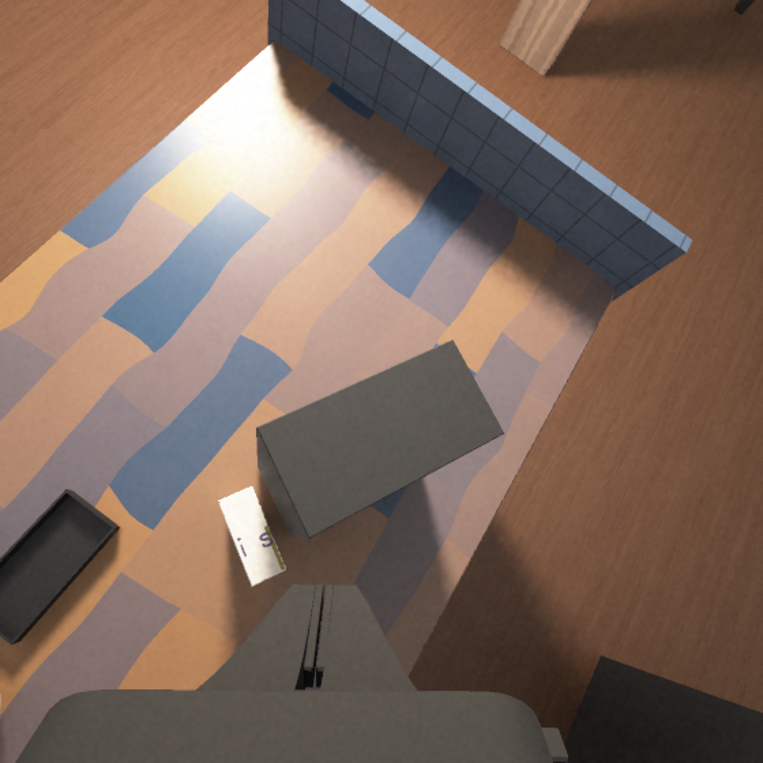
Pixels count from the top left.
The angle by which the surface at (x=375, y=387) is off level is 0°.
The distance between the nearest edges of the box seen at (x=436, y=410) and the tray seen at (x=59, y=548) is 129mm.
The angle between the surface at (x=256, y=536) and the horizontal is 0°.
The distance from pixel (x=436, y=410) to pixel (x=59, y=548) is 354mm.
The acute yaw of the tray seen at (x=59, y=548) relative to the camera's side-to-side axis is 54°.
